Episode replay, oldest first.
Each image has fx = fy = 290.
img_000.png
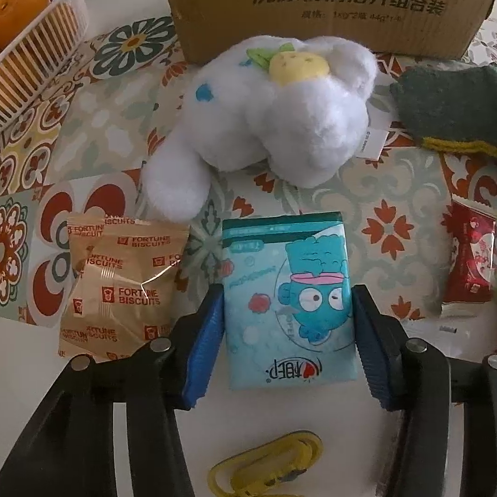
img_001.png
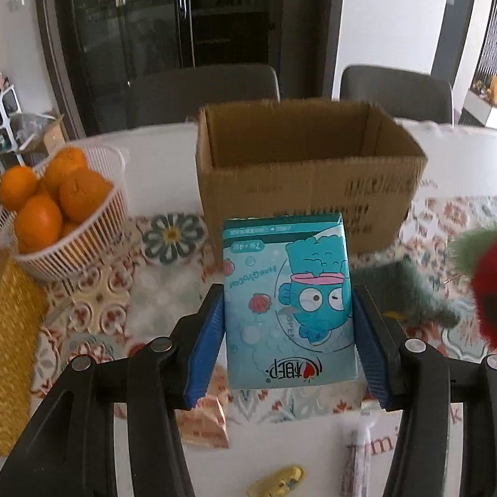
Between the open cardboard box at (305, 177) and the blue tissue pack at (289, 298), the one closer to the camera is the blue tissue pack.
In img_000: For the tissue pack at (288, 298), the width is 49 millimeters.
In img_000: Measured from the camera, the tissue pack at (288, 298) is 105 millimeters away.
